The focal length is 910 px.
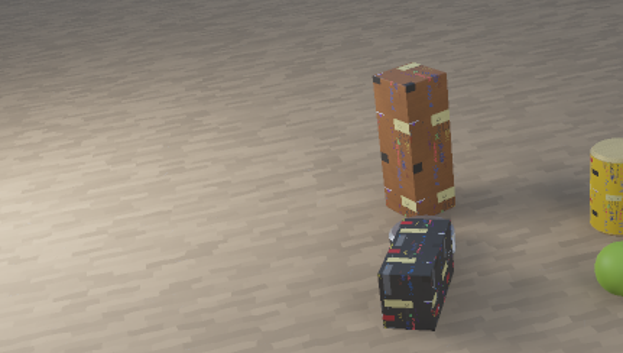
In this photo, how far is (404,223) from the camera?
110.5cm

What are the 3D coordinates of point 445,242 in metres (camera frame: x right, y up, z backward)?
(0.160, -0.078, -1.072)

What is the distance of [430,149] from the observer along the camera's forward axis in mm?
1231

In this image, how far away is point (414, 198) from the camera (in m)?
1.245

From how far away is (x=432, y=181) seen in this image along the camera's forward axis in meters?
1.251

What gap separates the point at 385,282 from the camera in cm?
100.8

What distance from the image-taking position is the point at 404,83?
46.82 inches

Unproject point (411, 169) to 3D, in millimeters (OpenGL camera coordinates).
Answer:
(135, 9, -1228)

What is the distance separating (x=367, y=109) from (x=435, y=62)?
27.4 centimetres

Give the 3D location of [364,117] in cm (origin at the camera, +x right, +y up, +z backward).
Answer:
(9.8, 10.6, -165.4)

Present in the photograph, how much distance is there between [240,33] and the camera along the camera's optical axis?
89.87 inches

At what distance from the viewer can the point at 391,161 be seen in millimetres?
1265

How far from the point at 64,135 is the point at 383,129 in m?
0.767

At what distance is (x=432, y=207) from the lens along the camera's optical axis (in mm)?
1265
